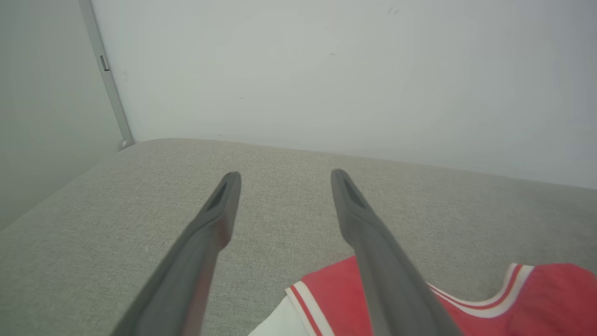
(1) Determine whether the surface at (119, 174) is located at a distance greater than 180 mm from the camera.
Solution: Yes
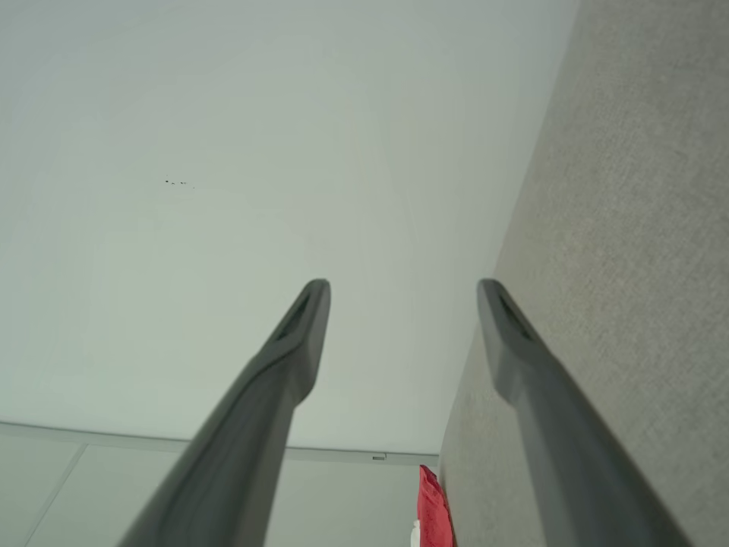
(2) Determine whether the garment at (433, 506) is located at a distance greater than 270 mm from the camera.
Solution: Yes
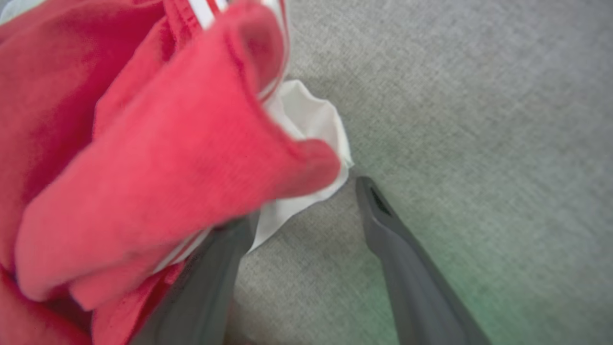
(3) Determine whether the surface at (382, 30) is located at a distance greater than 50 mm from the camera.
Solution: Yes
